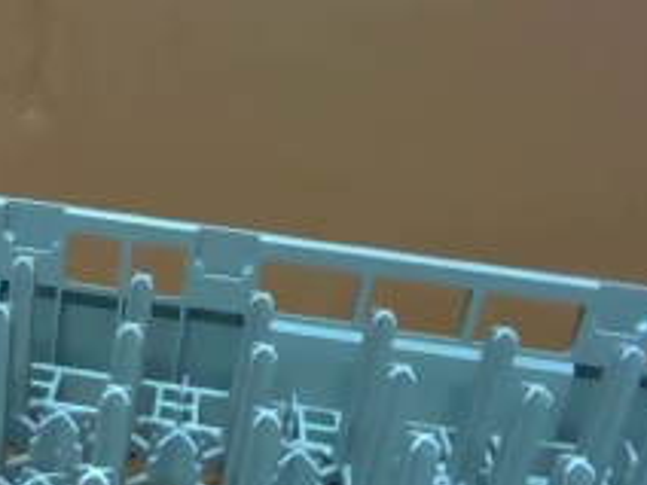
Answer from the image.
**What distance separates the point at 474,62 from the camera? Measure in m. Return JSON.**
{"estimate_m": 0.568}

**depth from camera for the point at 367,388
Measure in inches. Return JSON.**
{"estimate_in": 17.7}

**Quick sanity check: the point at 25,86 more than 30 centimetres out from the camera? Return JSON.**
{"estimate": true}

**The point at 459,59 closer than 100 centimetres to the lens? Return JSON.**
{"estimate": true}

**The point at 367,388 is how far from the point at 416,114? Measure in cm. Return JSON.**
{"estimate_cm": 18.6}

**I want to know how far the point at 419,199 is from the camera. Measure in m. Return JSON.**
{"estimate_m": 0.590}

